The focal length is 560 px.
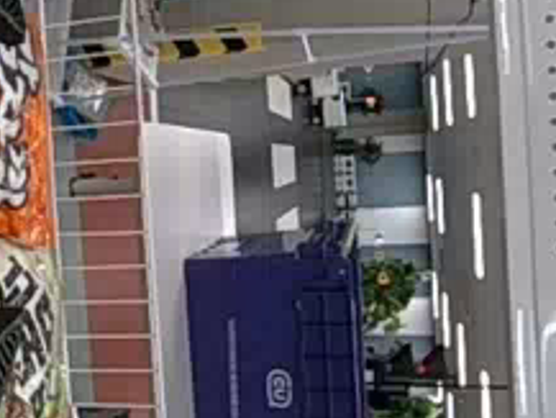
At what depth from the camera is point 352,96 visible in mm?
8772

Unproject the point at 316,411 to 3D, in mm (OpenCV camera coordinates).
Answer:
(69, 376, 1064)

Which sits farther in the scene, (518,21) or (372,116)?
(372,116)

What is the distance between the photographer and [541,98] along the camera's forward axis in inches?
14.25

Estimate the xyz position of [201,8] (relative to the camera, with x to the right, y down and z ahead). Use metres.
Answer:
(-0.292, -0.755, 2.037)

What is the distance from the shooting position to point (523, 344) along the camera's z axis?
38.2cm

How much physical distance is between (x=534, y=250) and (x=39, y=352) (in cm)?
32.7

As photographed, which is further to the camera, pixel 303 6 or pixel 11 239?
pixel 303 6

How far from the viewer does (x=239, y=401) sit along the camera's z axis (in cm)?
109.6

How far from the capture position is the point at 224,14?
202.6cm

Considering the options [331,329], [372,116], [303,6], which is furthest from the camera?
[372,116]

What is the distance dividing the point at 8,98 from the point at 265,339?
0.844 metres

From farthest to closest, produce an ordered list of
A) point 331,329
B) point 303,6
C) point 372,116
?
point 372,116 → point 303,6 → point 331,329

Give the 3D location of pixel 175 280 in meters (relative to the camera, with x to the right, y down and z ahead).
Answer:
(-0.199, 0.137, 1.065)

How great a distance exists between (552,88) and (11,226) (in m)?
0.355

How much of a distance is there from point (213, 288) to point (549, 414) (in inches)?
30.04

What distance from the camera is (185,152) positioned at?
45.27 inches

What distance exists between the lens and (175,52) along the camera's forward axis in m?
2.048

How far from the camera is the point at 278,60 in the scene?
2.058m

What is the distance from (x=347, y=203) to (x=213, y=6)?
719.1cm

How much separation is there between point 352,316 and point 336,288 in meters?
0.057

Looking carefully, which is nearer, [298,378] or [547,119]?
[547,119]

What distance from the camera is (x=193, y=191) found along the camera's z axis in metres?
1.197
